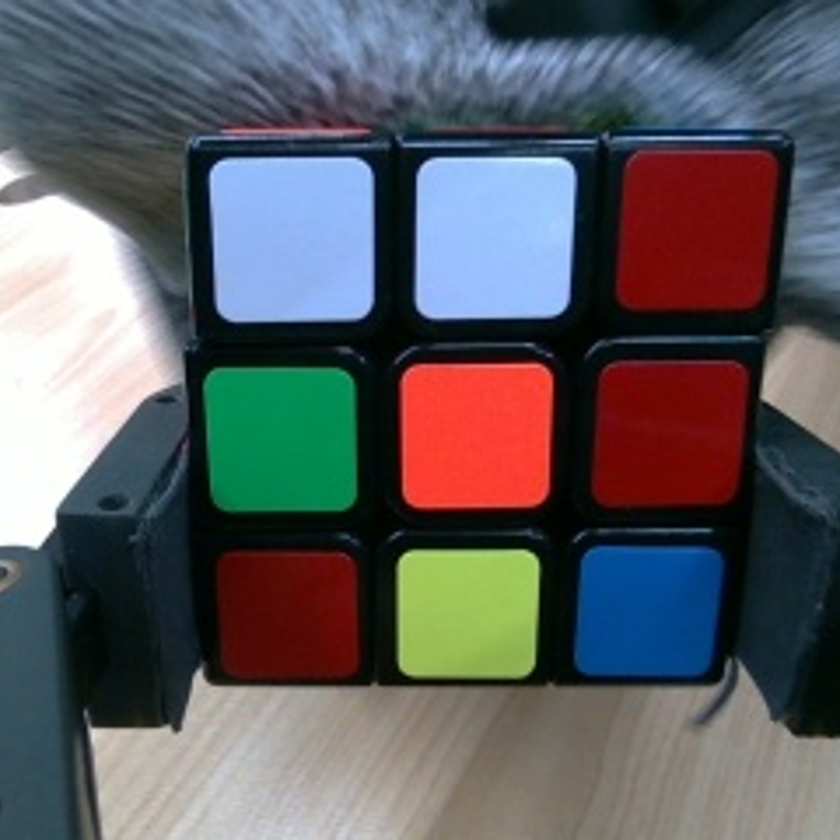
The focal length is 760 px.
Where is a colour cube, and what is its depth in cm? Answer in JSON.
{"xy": [481, 299], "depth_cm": 7.8}
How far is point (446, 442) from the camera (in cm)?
8.1
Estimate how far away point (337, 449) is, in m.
0.08
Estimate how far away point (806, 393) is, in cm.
20.8
